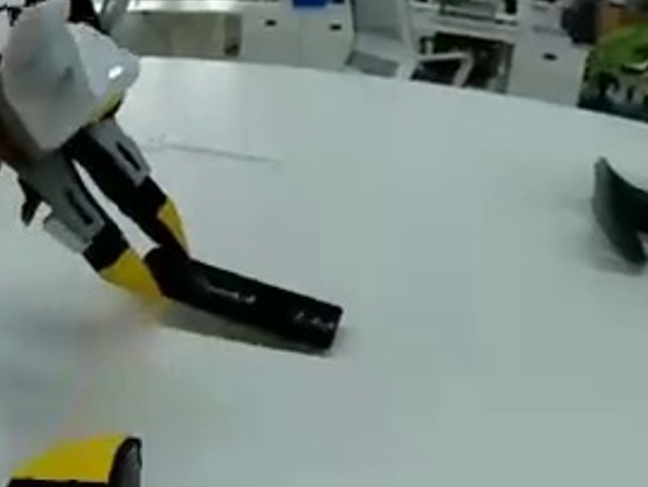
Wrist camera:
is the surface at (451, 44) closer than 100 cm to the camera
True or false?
false

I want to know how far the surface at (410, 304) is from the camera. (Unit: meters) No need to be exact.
Maybe 0.38 m.

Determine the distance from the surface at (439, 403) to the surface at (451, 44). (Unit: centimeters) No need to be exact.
Around 251 cm, point to point.

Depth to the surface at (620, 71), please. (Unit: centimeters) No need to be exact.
That's 49 cm.

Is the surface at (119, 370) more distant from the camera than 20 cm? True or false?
true

